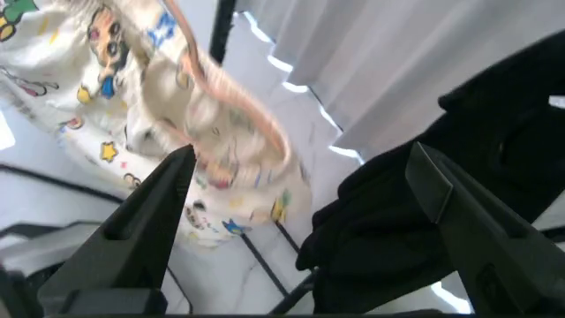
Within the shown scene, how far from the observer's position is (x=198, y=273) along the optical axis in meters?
0.987

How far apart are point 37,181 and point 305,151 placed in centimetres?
102.6

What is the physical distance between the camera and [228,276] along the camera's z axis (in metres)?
1.015

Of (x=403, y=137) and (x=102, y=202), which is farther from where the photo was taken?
(x=403, y=137)

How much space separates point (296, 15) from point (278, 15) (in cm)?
18.0

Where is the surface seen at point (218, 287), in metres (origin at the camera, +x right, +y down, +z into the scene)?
(-0.213, 0.449, 0.990)

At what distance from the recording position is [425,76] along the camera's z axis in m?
1.045

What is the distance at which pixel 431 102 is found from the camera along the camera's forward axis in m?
1.077

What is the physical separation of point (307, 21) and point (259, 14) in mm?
390

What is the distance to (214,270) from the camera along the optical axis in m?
1.008

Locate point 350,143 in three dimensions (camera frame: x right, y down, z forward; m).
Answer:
(0.351, -0.074, 1.414)

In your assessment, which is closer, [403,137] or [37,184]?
[37,184]

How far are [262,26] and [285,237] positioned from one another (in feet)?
3.776

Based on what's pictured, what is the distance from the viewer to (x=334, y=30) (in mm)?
1251

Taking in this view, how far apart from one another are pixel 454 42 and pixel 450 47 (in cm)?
1.7

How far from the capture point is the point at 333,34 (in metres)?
1.264

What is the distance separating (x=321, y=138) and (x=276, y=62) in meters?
0.487

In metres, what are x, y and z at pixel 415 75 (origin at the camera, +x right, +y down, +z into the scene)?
(0.509, -0.311, 1.068)

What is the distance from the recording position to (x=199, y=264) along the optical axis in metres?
1.001

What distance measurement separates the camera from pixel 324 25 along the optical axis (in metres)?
1.237
